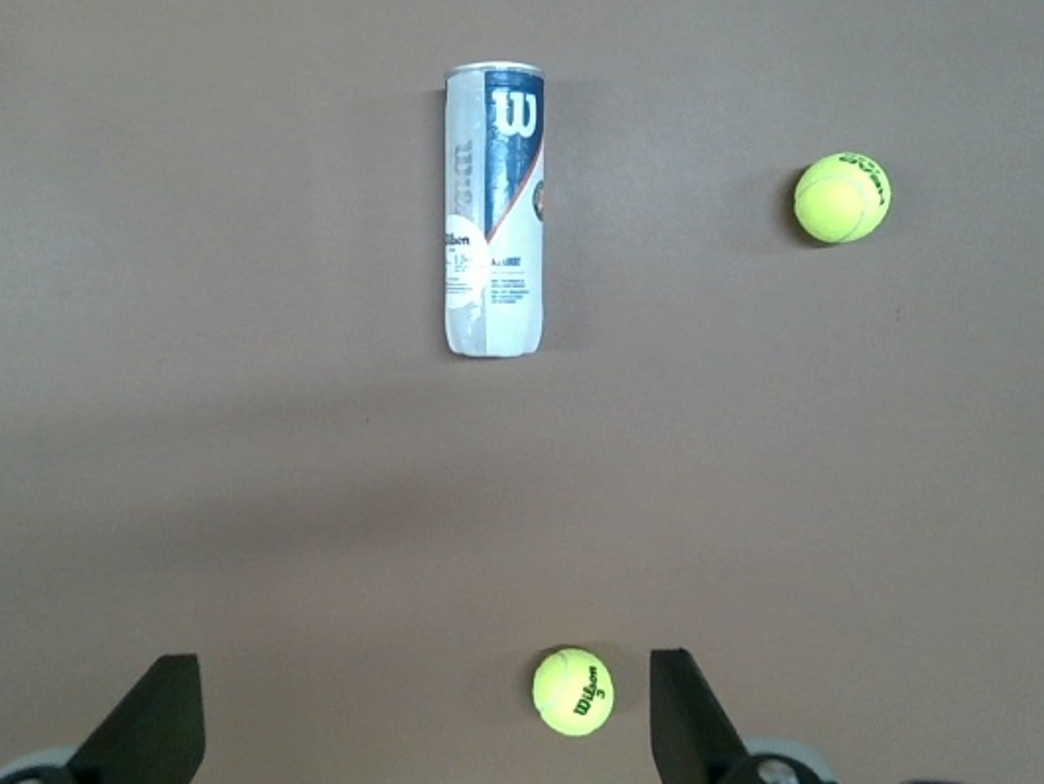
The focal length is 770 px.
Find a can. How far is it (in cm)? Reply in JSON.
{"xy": [497, 95], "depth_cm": 53.9}
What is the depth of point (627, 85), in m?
0.60
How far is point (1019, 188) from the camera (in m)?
0.61
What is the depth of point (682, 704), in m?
0.13
